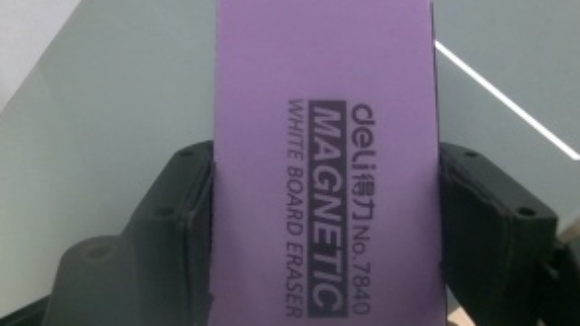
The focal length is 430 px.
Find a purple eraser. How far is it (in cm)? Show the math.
Pixel: (327, 319)
Endpoints: (216, 176), (436, 176)
Span in the image = 436 − 216 = 220 px
Physical span ≈ 4.3 cm
Distance from the camera = focal length × physical span ÷ span in the image = 430 × 4.3 ÷ 220 = 8.4 cm
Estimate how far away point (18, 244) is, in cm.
21.7
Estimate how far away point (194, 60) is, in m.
0.18
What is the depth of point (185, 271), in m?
0.07
